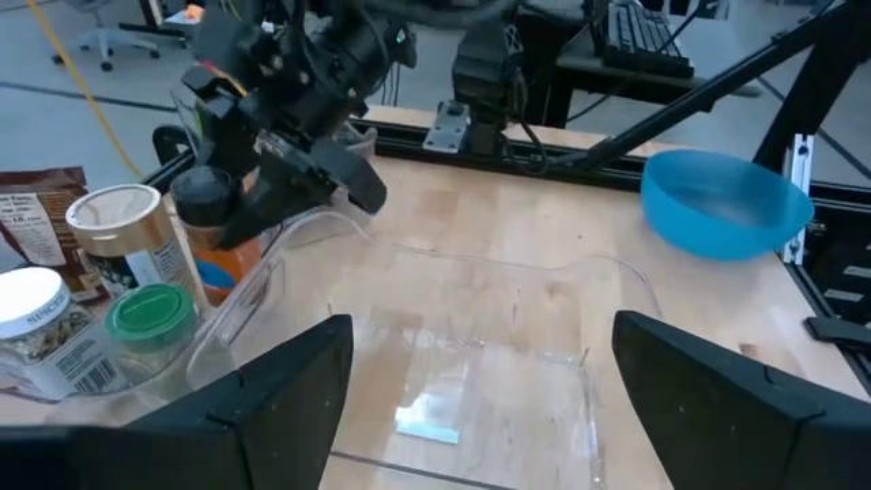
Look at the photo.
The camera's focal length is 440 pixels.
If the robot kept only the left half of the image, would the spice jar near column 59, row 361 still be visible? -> yes
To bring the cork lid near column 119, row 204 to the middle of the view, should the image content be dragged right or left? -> right
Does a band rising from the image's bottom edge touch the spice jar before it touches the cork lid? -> yes
